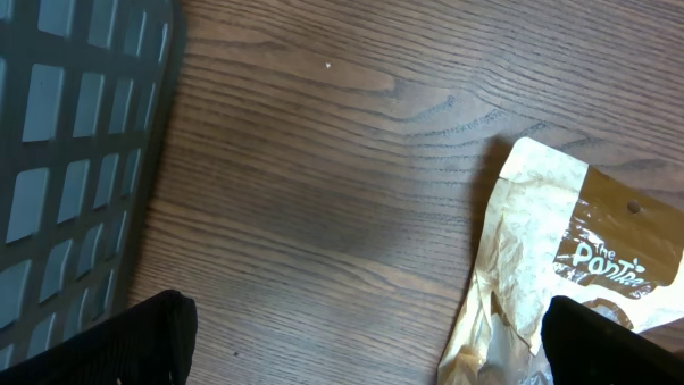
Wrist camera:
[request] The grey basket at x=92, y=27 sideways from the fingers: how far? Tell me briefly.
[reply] Close to 10.2cm left.
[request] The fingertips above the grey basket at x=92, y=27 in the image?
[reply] No.
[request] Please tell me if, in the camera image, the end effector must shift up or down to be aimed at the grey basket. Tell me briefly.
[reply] Up, in the camera frame.
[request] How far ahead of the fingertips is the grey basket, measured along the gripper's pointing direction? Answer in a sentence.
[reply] I'd say 7.8cm.
